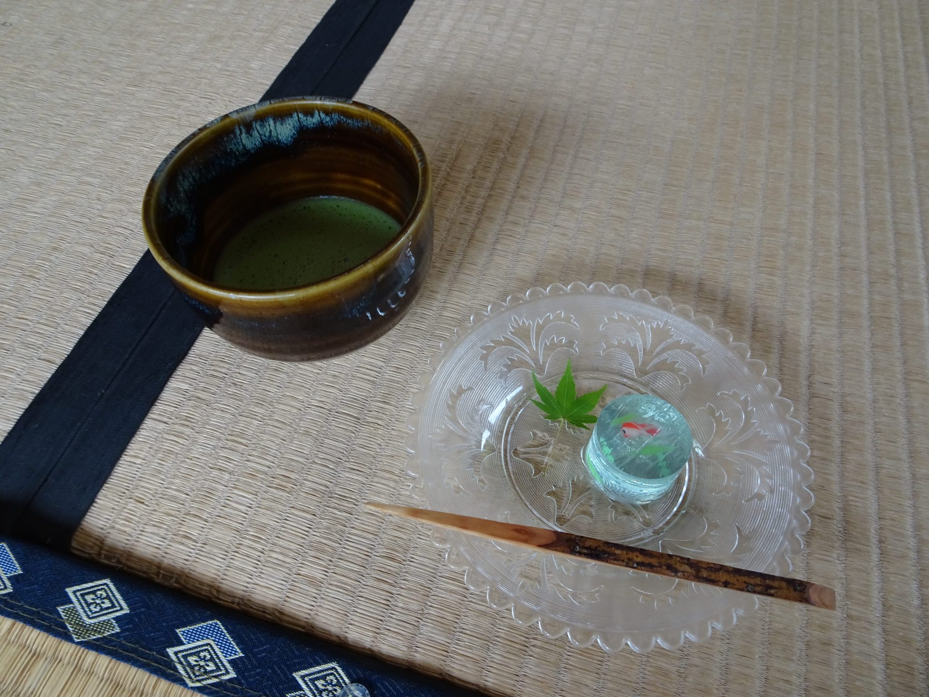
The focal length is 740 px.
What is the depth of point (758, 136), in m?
0.407
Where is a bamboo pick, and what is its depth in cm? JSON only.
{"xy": [625, 557], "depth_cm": 27.0}
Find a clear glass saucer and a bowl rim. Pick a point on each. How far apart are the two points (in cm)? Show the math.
Clear glass saucer: at (555, 480), depth ≈ 31.0 cm
Bowl rim: at (315, 286), depth ≈ 26.8 cm
Difference in the image plane ≈ 12.1 cm
Depth difference = 31.0 - 26.8 = 4.2 cm
Total distance = √(difference in the image plane² + depth difference²) = √(12.1² + 4.2²) = 12.8 cm
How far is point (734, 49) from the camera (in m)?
0.442
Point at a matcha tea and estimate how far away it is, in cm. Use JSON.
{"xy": [304, 243], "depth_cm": 34.4}
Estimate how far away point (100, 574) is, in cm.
28.7
